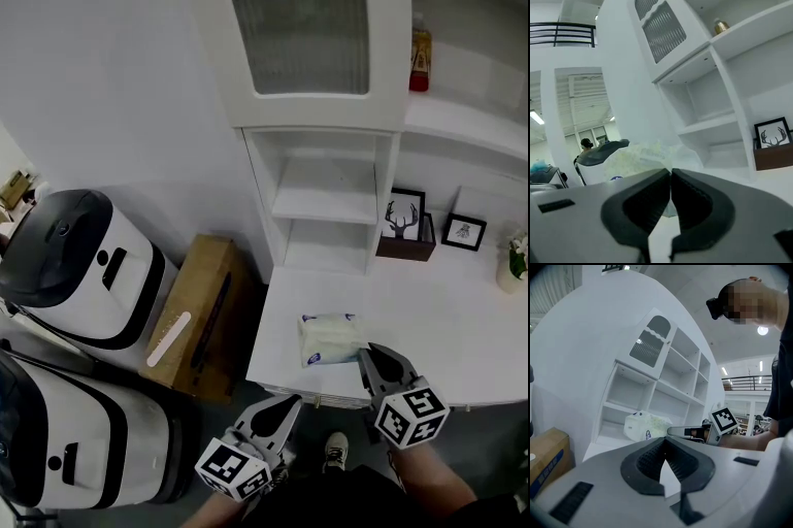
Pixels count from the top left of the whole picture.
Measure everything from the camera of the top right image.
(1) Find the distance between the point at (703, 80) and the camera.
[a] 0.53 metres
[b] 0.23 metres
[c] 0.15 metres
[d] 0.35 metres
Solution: [a]
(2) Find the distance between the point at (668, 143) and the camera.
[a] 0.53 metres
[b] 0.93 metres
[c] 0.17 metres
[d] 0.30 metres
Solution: [b]
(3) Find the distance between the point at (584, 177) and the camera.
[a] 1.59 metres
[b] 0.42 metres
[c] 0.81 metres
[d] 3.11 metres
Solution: [c]
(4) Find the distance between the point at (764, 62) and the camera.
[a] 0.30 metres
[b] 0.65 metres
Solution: [a]
